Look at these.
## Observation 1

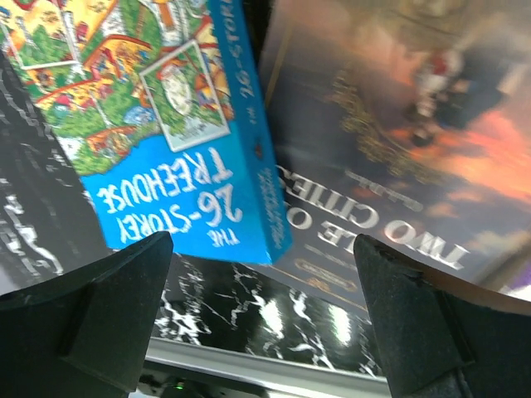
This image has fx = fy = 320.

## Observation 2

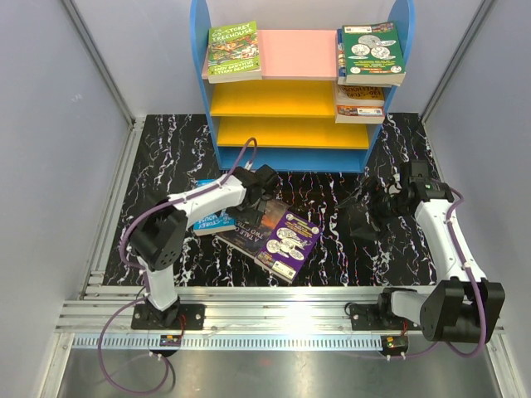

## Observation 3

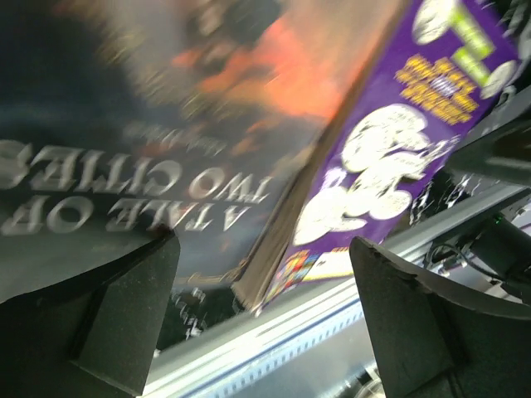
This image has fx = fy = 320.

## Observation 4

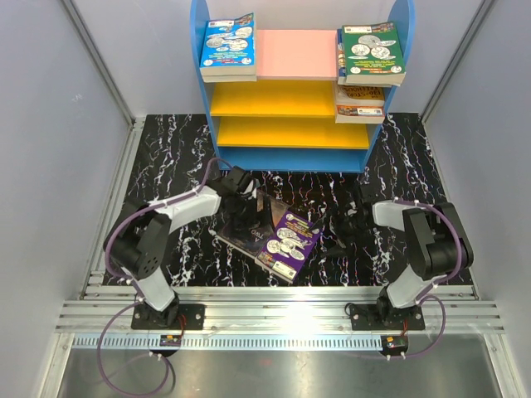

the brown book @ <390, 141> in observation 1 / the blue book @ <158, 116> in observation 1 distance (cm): 11
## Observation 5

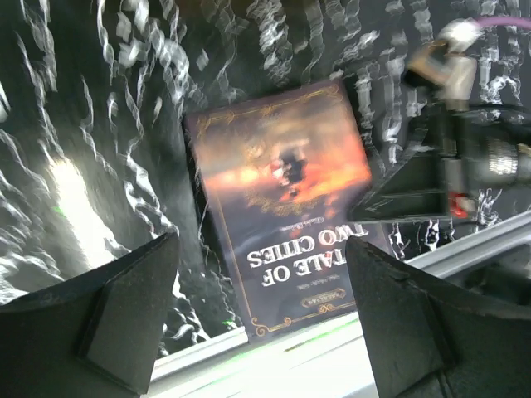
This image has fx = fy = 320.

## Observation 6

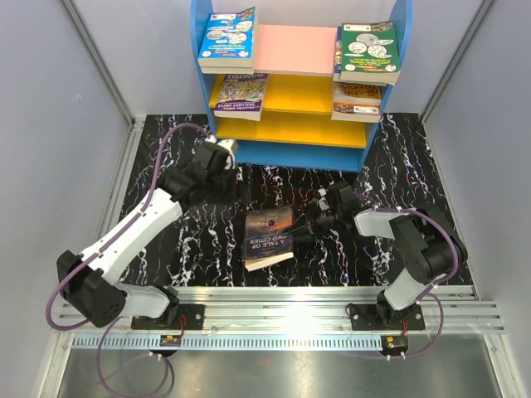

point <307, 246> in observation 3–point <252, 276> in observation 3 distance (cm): 4
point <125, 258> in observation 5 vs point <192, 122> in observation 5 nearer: point <125, 258> in observation 5
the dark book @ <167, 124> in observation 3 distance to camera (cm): 11
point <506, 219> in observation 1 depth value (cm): 14
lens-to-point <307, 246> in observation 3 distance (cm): 20
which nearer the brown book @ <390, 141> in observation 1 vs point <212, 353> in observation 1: brown book @ <390, 141> in observation 1
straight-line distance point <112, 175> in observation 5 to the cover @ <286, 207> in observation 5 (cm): 16
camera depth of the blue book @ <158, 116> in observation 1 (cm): 15
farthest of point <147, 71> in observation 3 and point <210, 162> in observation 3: point <210, 162> in observation 3
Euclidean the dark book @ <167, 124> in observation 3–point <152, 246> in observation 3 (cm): 5
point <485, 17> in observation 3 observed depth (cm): 16
